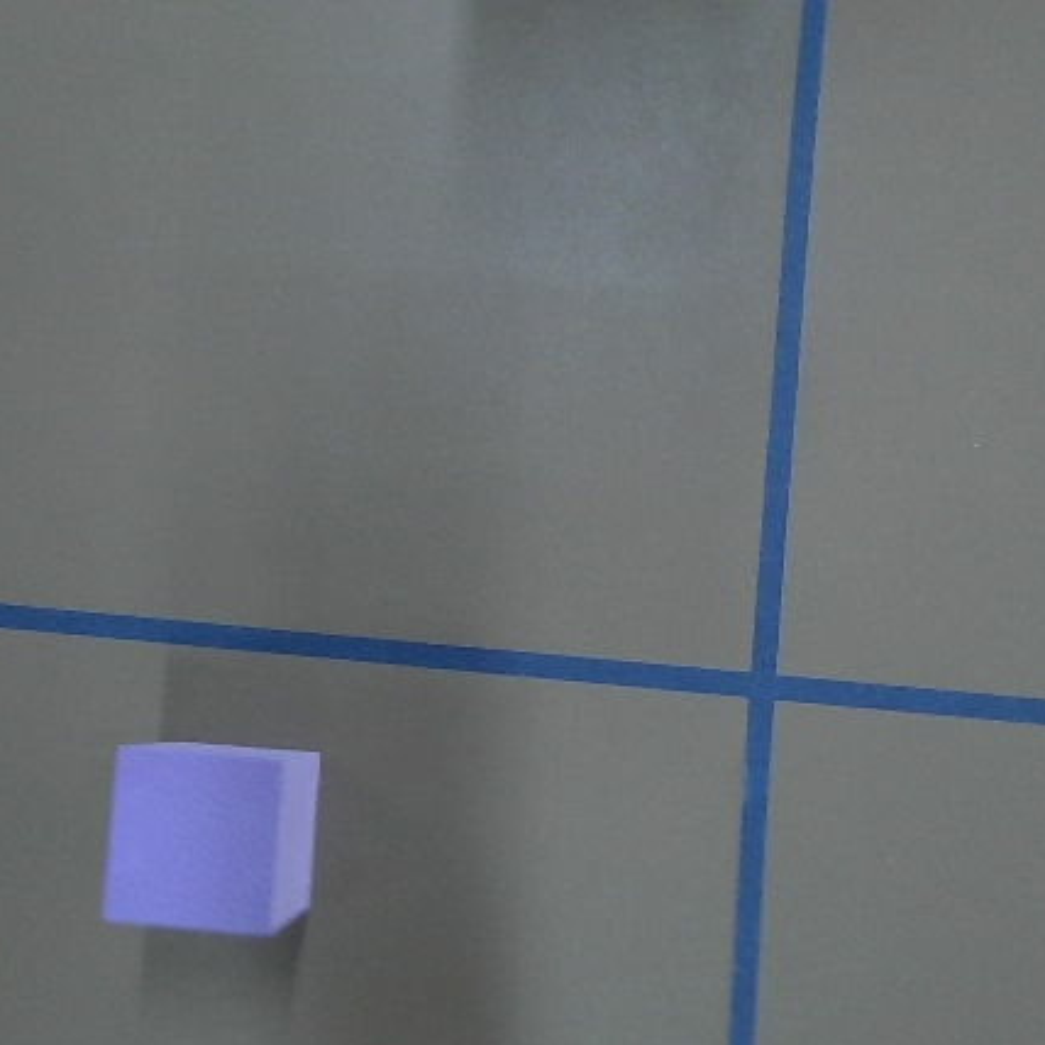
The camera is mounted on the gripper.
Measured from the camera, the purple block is 40.1 cm away.
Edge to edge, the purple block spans 7.8 cm.
